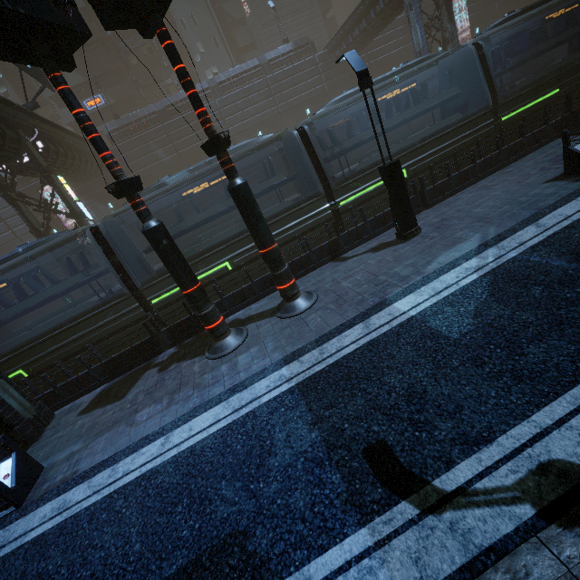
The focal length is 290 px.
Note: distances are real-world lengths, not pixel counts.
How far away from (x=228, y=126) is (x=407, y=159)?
83.3 ft

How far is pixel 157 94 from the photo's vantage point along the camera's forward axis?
3900cm

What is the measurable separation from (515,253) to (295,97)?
3306cm

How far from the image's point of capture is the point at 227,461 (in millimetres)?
4973

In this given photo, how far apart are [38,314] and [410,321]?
39.5m

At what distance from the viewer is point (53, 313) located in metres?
12.4

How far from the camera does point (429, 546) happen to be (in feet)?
9.77

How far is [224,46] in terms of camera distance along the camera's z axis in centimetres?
4194

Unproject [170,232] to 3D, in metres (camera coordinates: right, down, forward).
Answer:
(-4.39, -2.12, 10.68)

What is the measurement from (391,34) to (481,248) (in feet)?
126

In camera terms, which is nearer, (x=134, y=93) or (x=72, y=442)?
(x=72, y=442)

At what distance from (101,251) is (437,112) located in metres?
21.9

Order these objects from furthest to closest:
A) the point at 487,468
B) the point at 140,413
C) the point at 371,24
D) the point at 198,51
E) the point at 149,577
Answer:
1. the point at 198,51
2. the point at 371,24
3. the point at 140,413
4. the point at 149,577
5. the point at 487,468

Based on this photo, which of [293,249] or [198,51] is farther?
[198,51]

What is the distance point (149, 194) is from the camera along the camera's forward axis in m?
10.8

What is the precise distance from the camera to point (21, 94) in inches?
1385

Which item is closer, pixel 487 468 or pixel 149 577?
pixel 487 468

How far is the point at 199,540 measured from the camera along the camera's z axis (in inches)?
158

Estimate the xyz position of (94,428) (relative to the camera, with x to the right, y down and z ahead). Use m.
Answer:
(-5.24, 3.71, 7.78)

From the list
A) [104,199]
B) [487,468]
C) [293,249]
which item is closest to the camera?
[487,468]

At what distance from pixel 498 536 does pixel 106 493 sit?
6344 mm

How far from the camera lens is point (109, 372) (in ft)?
32.6

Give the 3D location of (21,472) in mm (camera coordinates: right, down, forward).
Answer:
(-6128, 4164, 6613)
